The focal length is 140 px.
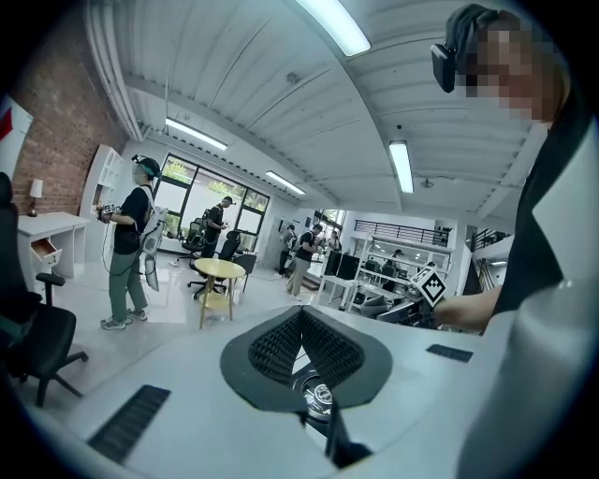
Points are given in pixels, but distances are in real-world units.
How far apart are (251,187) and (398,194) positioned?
446.7cm

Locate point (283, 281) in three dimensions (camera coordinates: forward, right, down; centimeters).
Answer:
(407.6, -53.3, 131.1)

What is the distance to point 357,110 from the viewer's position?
133.4 cm

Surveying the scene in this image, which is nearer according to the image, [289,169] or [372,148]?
[372,148]

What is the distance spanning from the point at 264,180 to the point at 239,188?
915 millimetres

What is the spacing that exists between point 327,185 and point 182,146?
13.669 feet

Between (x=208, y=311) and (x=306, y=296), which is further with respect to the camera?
(x=306, y=296)

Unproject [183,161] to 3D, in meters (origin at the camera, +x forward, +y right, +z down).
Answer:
(3.078, -3.359, -2.180)

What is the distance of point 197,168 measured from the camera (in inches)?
134.68

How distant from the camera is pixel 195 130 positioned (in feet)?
5.683

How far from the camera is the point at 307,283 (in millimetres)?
4419

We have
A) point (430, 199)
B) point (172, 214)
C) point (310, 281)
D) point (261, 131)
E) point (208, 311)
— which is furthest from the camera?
point (310, 281)

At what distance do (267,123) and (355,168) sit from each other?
1867 millimetres

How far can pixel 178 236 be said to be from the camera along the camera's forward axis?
132.13 inches

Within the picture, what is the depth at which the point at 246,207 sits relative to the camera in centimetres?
477.7

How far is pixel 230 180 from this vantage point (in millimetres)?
4205

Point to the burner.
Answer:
(317,398)

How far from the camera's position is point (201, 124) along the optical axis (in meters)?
2.057
